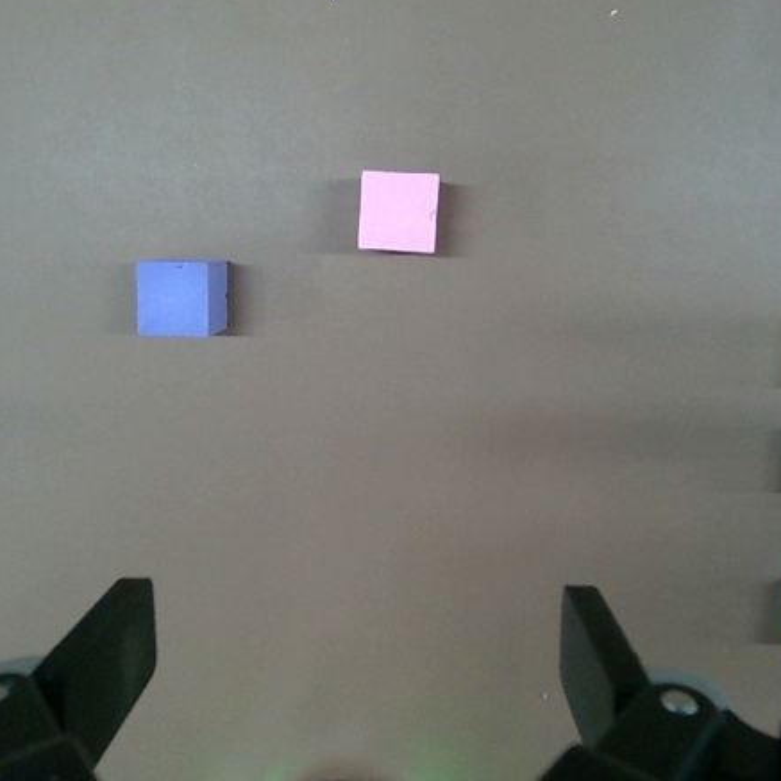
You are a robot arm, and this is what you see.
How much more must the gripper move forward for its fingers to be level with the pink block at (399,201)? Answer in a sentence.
The approach depth from the fingertips to the pink block at (399,201) is about 38.2 cm.

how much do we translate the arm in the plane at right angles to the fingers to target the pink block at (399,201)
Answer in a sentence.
The planar move that aligns the end effector with the pink block at (399,201) is 0.7 cm right and 15.1 cm up.

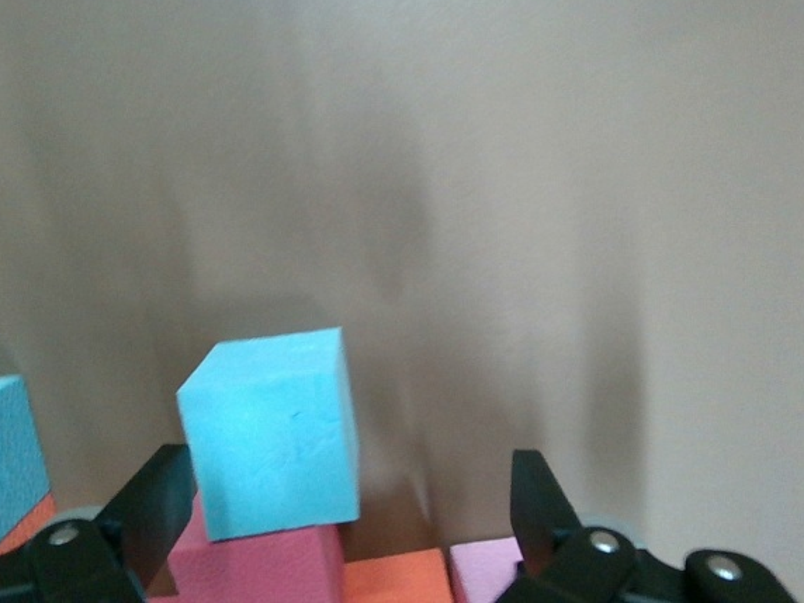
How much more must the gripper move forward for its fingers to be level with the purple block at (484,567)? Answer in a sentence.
The approach depth from the fingertips to the purple block at (484,567) is about 8.6 cm.

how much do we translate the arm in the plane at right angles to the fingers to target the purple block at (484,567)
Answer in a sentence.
The planar move that aligns the end effector with the purple block at (484,567) is 5.6 cm right and 8.6 cm down.

